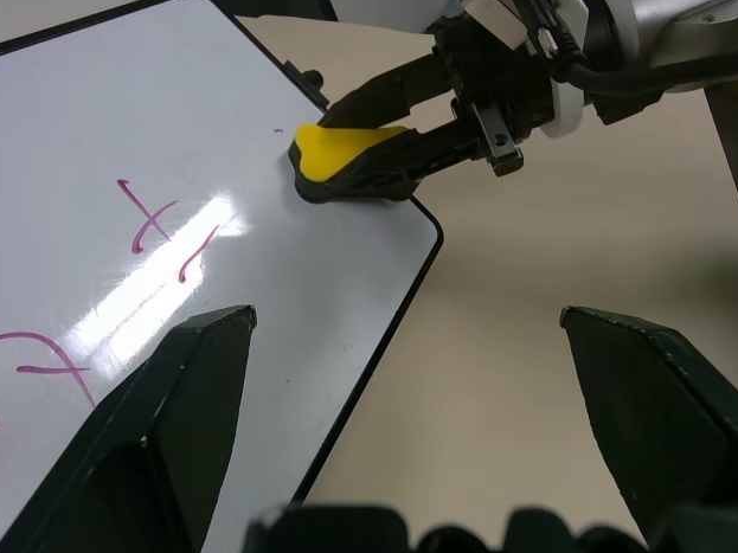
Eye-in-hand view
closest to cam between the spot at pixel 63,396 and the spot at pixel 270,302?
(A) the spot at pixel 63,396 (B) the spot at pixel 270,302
(A) the spot at pixel 63,396
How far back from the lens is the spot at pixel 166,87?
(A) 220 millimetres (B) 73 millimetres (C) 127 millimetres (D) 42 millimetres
(A) 220 millimetres
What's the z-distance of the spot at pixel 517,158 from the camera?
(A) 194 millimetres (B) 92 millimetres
(A) 194 millimetres
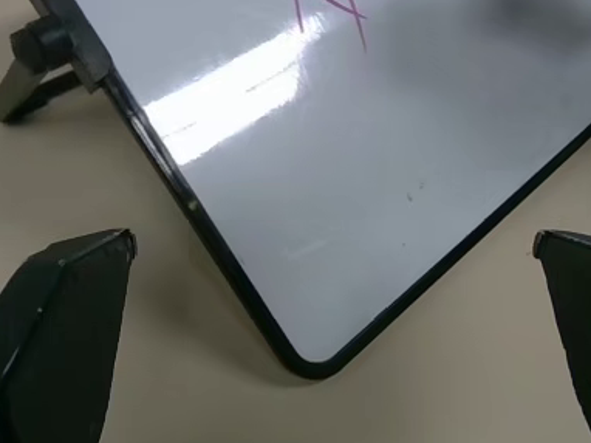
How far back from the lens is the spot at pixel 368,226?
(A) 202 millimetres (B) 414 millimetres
(A) 202 millimetres
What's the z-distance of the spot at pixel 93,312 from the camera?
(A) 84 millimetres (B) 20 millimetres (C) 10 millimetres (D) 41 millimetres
(A) 84 millimetres
